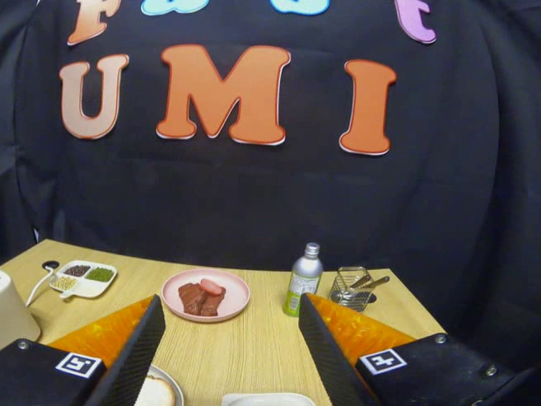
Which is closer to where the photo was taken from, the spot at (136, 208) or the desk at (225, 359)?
The closer one is the desk at (225, 359).
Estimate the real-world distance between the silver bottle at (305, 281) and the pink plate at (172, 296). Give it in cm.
They're about 30.4 centimetres apart.
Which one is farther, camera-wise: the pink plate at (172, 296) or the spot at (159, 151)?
the spot at (159, 151)
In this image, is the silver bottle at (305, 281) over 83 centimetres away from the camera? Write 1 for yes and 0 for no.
0
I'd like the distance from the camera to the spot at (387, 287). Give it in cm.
The camera is 67.9 centimetres from the spot at (387, 287).
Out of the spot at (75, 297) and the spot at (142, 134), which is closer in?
The spot at (75, 297) is closer to the camera.
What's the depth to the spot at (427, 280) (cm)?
83.7 centimetres.
